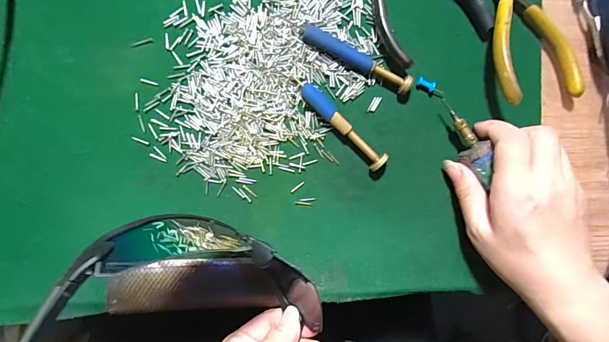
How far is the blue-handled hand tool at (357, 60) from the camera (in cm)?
26.9
